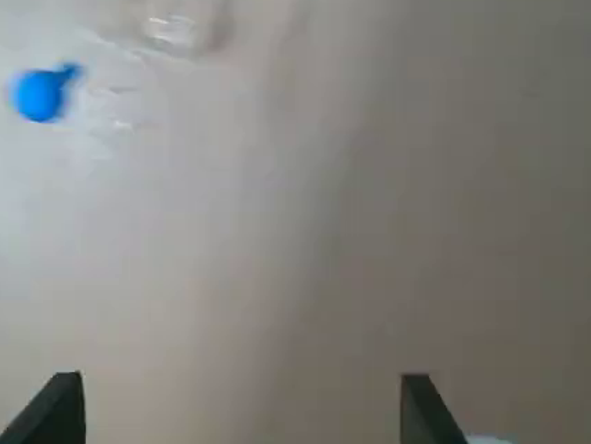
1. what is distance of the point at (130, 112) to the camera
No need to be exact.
53cm
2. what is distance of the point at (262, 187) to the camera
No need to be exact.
54cm
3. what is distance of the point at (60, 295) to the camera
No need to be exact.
58cm
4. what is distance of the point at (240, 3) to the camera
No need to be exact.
50cm
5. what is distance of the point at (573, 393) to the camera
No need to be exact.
55cm
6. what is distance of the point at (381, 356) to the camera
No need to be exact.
56cm
